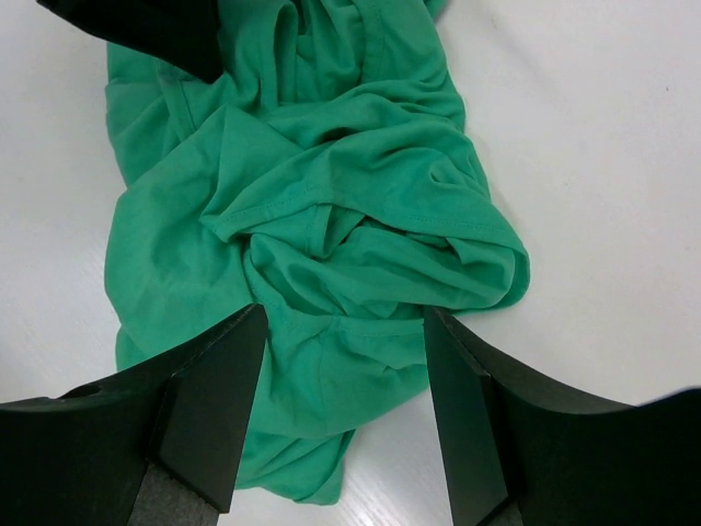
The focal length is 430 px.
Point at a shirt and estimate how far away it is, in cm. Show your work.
Location: (329, 219)
Opposite edges: (106, 252), (526, 252)
Size in the image = 526 - 106 = 420 px
Physical size ~ 23.9 cm
Distance = focal length * physical size / size in the image = 430 * 23.9 / 420 = 24.5 cm
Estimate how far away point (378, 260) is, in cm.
24.2
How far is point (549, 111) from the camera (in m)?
0.28
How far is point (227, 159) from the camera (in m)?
0.23
